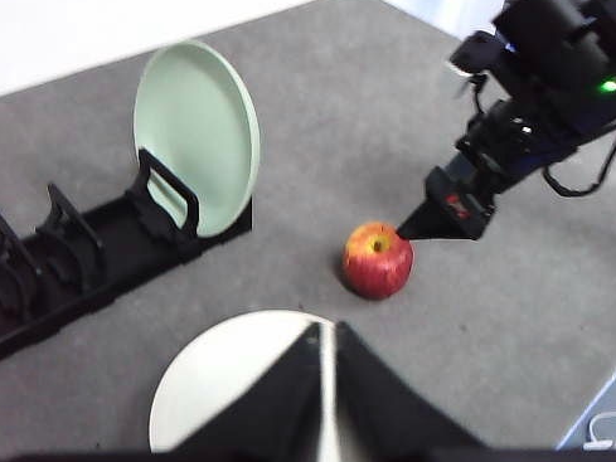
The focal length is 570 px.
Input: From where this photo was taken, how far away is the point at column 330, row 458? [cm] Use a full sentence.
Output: From the lens, the point at column 330, row 458 is about 47.1 centimetres away.
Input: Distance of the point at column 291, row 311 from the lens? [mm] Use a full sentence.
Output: Measured from the camera, the point at column 291, row 311 is 565 millimetres away.
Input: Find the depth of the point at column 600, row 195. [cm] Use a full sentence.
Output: The distance from the camera to the point at column 600, row 195 is 73.4 centimetres.
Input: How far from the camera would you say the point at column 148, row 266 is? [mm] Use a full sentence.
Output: The point at column 148, row 266 sits 580 millimetres from the camera.
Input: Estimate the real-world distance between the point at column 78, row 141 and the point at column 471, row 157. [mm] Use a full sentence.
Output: In the real scene, the point at column 78, row 141 and the point at column 471, row 157 are separated by 503 millimetres, point to point.
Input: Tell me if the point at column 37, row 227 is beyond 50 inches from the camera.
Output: no
